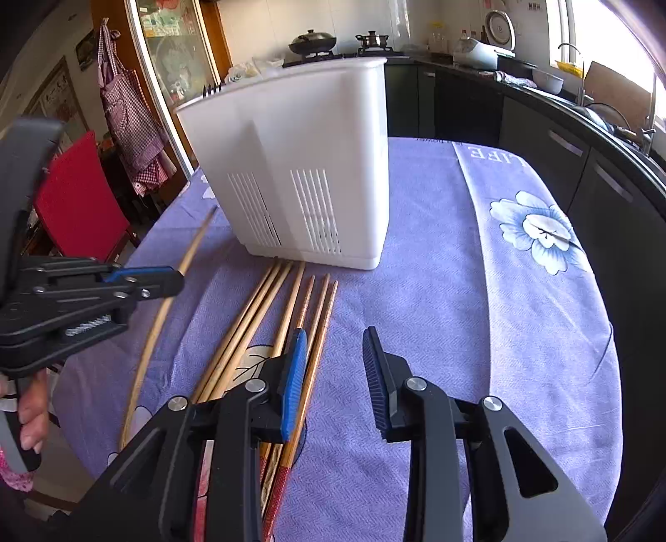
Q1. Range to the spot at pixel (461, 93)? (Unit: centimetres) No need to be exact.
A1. Roughly 80 centimetres.

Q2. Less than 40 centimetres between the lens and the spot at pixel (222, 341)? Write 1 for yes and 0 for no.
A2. 1

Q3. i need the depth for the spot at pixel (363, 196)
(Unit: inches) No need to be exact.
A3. Maybe 6 inches.

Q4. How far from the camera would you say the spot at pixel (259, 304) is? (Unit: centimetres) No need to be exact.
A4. It's about 21 centimetres away.

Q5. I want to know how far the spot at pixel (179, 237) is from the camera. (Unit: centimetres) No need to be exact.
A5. The depth is 30 centimetres.

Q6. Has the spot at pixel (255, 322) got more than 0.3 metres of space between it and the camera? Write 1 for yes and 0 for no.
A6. 0

